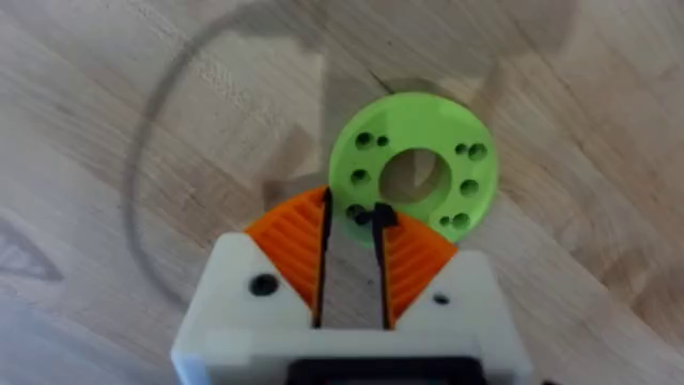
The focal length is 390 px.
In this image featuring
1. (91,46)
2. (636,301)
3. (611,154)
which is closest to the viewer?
(91,46)

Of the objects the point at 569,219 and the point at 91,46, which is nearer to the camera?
the point at 91,46

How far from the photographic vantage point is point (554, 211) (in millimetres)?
233

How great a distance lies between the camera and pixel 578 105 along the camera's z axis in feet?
0.695

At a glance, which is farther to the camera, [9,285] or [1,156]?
[9,285]

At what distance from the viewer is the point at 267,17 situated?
0.188 meters

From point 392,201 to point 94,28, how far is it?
0.559 ft

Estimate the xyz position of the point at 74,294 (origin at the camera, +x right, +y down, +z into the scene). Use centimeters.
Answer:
(-16.3, 6.5, 23.3)

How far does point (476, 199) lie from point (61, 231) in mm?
230

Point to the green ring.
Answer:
[416,170]

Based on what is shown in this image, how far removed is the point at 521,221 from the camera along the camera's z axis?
0.234 meters

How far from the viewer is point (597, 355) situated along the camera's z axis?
27.3 cm

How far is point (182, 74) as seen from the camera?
195 mm

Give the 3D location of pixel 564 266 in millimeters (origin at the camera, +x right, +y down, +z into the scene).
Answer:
(138, 51, 247)

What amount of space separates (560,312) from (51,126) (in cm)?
31.9

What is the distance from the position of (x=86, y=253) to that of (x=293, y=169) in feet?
0.427

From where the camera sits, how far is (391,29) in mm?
194

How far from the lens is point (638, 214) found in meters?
0.237
